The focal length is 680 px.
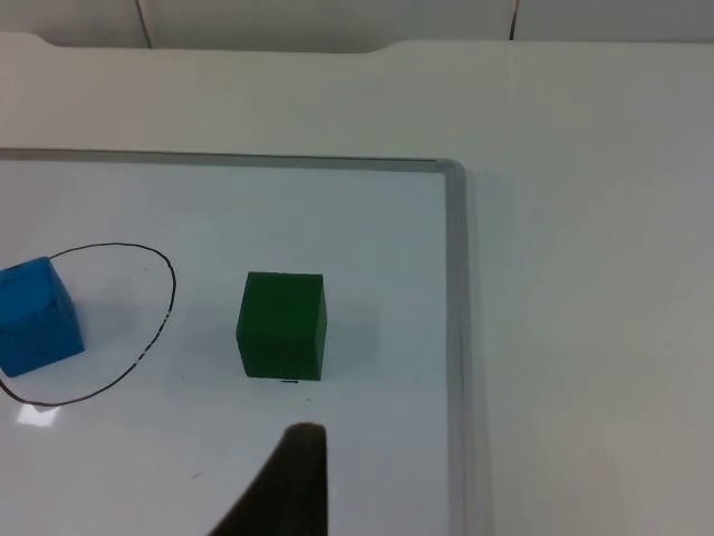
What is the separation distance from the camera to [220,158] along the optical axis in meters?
0.583

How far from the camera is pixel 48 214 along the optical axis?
54.2 centimetres

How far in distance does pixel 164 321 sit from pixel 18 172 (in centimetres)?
22.3

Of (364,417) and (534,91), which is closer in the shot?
(364,417)

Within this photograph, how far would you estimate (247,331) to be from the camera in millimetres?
397

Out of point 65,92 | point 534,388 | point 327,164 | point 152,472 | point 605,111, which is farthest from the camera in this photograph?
point 65,92

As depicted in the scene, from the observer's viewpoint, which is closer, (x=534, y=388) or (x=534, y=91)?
(x=534, y=388)

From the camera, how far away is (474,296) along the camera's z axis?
47.7cm

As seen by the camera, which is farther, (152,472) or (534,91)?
(534,91)

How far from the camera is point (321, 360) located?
17.22 inches

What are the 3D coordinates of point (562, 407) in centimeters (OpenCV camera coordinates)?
(12.6, 7.3, 41.8)

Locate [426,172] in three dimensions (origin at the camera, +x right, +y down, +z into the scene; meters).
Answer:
(0.059, -0.095, 0.563)

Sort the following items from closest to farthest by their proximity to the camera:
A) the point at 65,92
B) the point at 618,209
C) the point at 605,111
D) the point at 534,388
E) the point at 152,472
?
1. the point at 152,472
2. the point at 534,388
3. the point at 618,209
4. the point at 605,111
5. the point at 65,92

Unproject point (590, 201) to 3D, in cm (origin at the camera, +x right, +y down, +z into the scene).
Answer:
(18.5, -6.8, 53.8)

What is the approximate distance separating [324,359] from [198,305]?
10.2 centimetres

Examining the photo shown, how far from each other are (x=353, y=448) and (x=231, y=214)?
226 millimetres

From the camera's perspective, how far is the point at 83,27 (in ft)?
2.465

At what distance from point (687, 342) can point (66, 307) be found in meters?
0.405

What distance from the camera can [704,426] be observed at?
1.336 feet

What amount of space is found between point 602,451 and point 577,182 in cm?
24.1

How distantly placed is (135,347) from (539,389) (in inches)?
10.39

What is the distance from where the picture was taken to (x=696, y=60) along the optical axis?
0.665 metres

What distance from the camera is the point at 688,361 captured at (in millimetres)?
438
